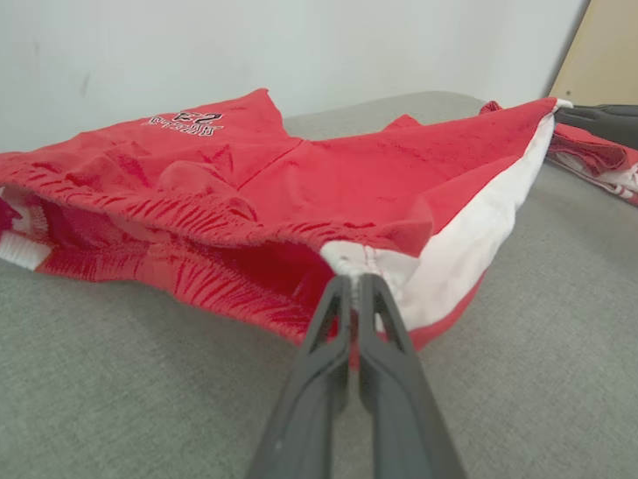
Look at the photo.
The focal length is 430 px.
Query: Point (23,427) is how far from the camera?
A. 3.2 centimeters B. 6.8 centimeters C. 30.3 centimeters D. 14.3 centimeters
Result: D
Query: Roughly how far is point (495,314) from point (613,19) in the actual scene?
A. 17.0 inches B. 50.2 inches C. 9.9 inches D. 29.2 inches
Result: B
